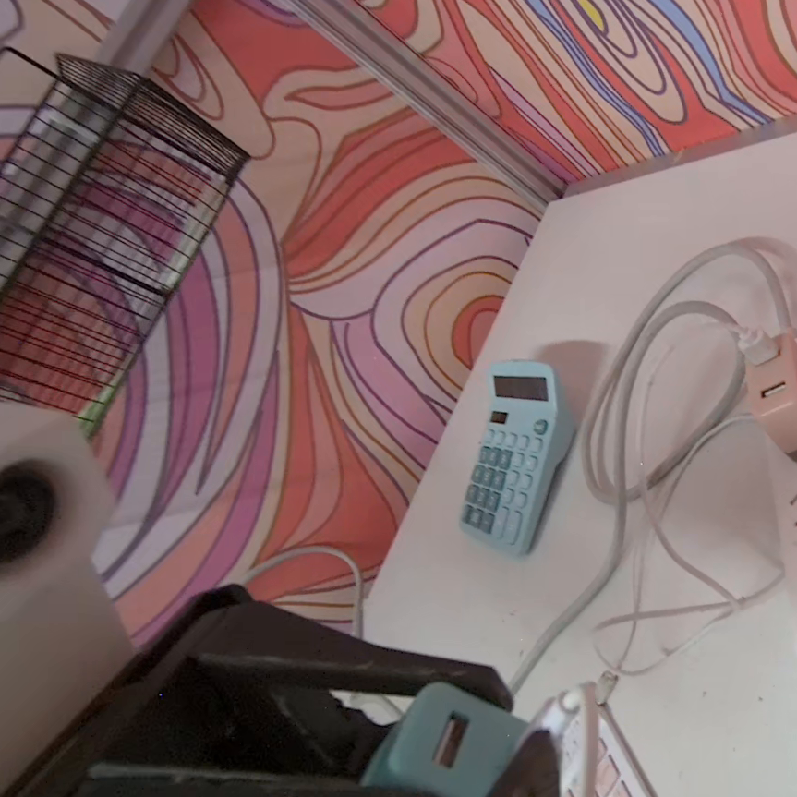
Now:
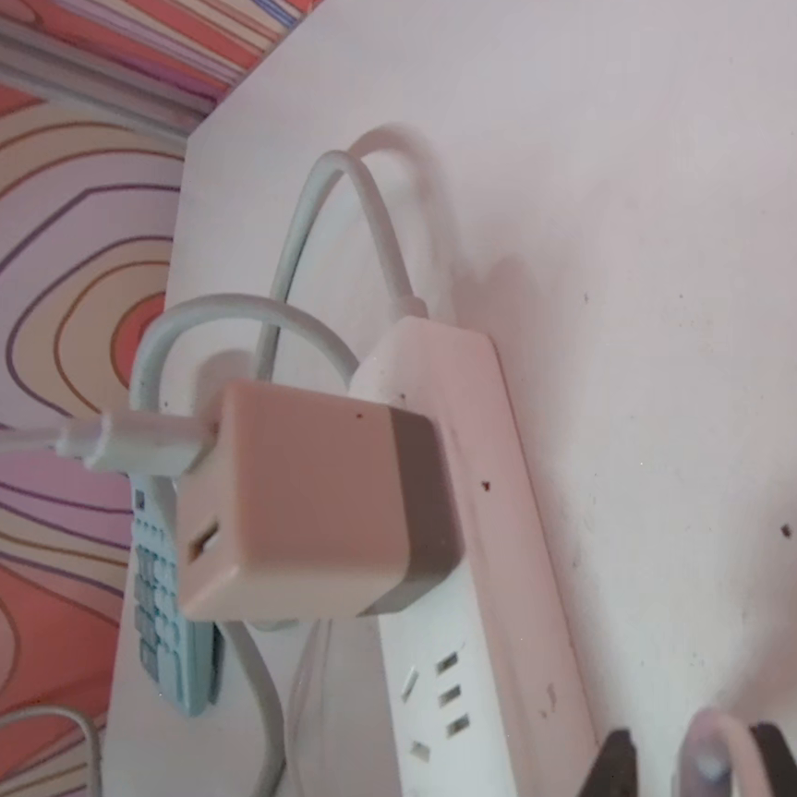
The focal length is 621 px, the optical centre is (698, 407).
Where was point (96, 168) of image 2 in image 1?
[486, 207]
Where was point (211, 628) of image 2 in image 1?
[542, 505]
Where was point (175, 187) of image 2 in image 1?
[528, 233]
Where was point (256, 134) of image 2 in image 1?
[628, 216]
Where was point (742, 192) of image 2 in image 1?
out of view
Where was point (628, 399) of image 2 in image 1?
out of view
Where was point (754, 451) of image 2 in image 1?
out of view
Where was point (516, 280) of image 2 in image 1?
out of view
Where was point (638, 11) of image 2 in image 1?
out of view
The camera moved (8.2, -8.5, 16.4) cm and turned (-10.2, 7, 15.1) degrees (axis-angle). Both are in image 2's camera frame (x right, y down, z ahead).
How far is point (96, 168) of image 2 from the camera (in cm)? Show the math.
In image 1: (486, 207)
Lens distortion: small, but non-square pixels can throw off triangulation
Estimated depth ≈ 51.0 cm
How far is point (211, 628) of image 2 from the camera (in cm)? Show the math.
In image 1: (542, 505)
Lens distortion: small, but non-square pixels can throw off triangulation
Estimated depth ≈ 32.5 cm
